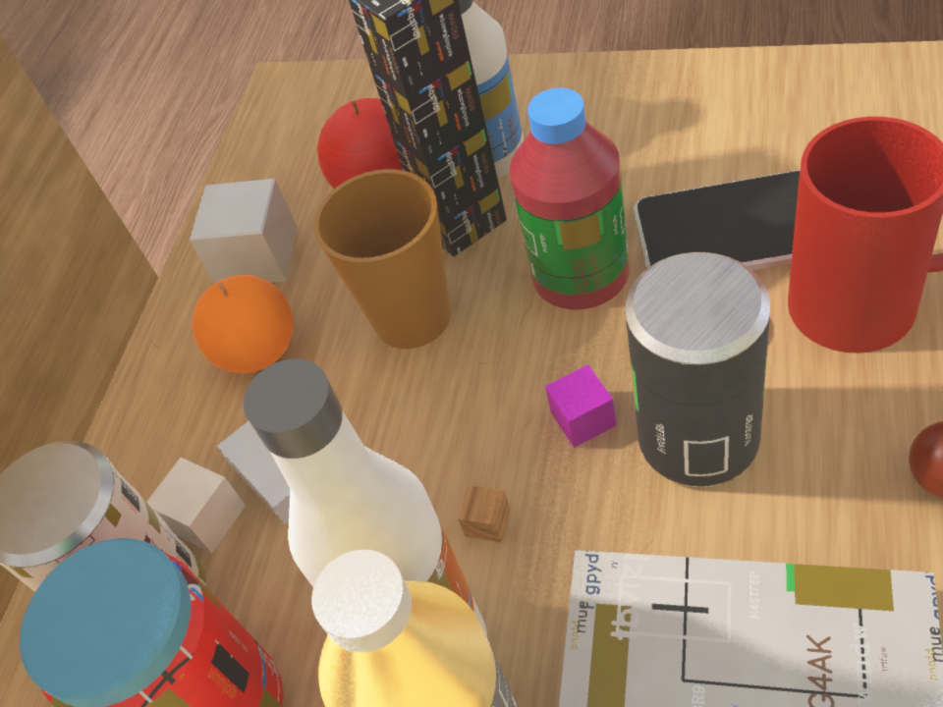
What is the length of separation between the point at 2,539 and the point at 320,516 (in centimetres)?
18.0

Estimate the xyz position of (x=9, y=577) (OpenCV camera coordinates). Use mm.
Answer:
(-421, 204, 943)

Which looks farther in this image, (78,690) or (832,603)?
(832,603)

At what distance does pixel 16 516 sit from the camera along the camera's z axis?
0.48 meters

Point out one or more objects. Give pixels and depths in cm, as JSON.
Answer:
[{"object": "bottle", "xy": [570, 204], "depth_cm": 57.1}, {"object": "can", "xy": [698, 365], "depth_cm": 46.5}]

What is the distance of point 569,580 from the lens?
1.771 ft

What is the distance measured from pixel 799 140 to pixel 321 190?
1.097 feet

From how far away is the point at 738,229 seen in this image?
25.55 inches

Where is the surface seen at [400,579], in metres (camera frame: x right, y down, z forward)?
(-0.023, 0.072, 0.332)

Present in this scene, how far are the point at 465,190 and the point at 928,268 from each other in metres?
0.28

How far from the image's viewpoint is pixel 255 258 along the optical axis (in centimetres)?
68.6

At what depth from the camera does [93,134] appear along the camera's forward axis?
77.08 inches

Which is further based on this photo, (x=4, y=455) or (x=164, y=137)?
(x=164, y=137)

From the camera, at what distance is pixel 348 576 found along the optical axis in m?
0.34

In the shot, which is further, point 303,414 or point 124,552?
point 124,552

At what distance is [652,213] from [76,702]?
44.0 centimetres

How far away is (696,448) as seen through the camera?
1.712 ft

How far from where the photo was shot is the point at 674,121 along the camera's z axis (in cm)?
72.9
